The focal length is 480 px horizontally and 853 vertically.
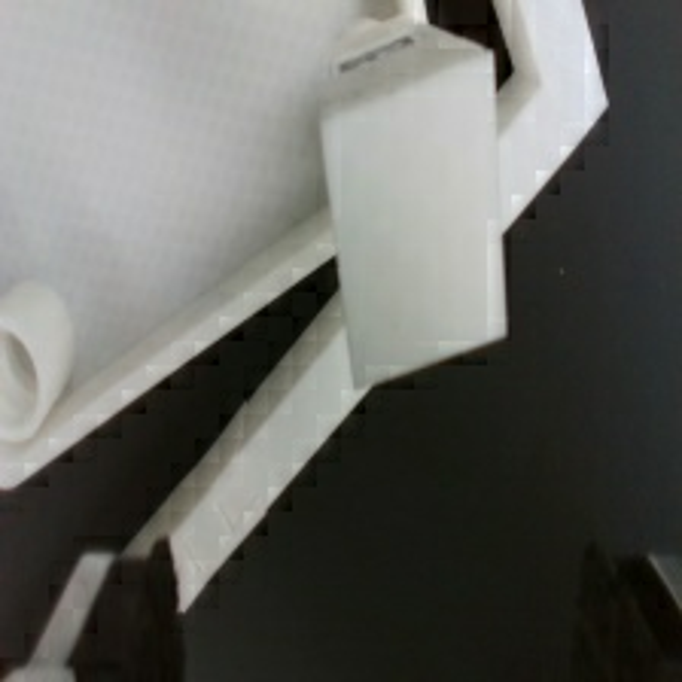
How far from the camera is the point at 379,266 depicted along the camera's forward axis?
89 millimetres

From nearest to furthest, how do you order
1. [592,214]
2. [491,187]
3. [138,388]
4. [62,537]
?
[491,187] → [138,388] → [592,214] → [62,537]

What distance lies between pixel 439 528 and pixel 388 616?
0.138 ft

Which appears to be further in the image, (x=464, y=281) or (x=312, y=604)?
(x=312, y=604)

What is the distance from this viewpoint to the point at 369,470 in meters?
0.251

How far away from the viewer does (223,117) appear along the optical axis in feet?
0.682

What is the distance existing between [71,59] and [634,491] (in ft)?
0.979

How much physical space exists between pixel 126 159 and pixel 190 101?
32 millimetres

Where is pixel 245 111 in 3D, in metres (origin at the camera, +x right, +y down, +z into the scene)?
(-0.043, -0.055, 0.208)

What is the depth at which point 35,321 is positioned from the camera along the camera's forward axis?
0.691 feet

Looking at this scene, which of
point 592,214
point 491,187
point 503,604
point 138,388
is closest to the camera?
point 491,187

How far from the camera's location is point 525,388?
0.245 m

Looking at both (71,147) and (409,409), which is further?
(409,409)

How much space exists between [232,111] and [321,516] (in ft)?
0.406

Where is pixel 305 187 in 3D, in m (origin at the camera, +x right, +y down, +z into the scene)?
(-0.018, -0.038, 0.215)

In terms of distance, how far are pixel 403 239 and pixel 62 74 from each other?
178mm

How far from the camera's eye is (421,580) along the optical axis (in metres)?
0.267

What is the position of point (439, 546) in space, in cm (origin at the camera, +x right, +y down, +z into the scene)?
(5.1, 6.5, 26.3)

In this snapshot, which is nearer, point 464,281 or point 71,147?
point 464,281

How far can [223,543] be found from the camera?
22.1cm

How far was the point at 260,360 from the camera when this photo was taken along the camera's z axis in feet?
0.767

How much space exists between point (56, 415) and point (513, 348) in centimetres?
21.5

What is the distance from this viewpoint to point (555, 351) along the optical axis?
0.241 metres
